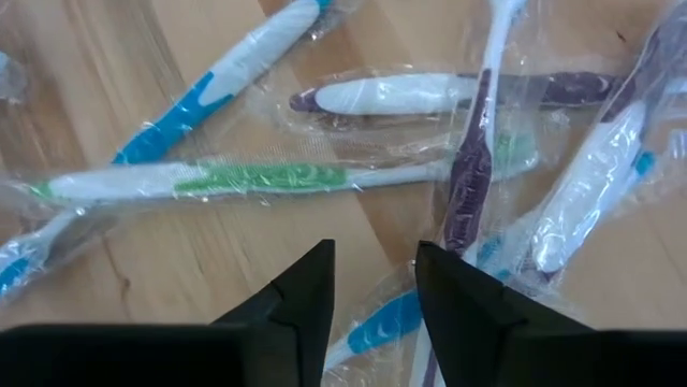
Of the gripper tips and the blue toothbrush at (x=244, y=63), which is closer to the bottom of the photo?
the gripper tips
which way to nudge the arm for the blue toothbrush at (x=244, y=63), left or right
left
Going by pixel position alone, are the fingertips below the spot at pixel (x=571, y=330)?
no
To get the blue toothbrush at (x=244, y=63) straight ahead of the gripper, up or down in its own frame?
up
